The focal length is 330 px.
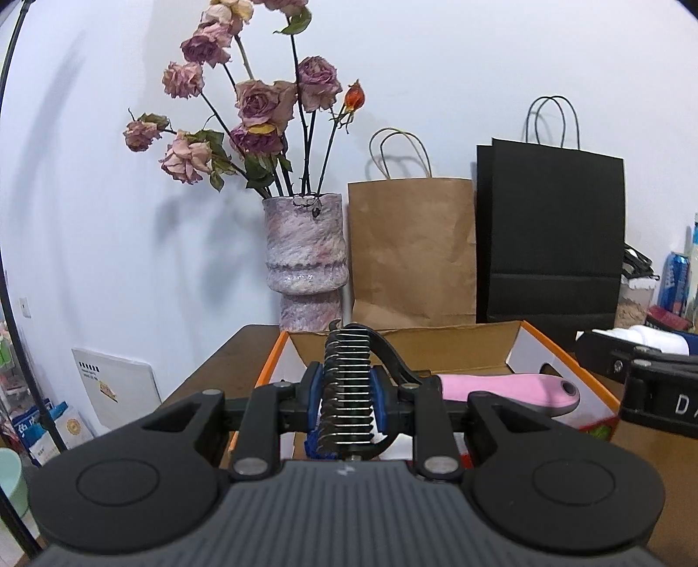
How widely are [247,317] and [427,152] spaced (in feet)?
1.566

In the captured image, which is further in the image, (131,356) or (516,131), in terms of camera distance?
(131,356)

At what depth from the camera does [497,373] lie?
0.408 meters

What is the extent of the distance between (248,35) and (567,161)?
63.0cm

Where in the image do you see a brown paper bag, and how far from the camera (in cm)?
(412,249), 50.0 cm

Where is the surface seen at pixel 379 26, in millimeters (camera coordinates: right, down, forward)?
(60, -487, 451)

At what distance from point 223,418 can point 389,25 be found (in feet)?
2.130

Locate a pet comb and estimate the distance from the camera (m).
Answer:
(349, 384), 0.134 m

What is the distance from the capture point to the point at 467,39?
433 mm

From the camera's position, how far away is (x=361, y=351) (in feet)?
0.514

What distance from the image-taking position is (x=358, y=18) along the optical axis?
45.1 cm

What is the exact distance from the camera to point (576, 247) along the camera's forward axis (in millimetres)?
409

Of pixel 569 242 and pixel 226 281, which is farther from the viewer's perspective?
pixel 226 281

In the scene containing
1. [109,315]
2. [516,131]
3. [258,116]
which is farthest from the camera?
[109,315]

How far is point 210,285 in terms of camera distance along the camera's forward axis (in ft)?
2.147

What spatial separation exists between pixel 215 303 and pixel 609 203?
77.5 cm

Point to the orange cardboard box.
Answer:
[563,349]

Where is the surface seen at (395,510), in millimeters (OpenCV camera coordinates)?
(8, 38, 46)

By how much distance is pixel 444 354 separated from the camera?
0.421 m

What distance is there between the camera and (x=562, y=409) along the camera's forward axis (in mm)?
155
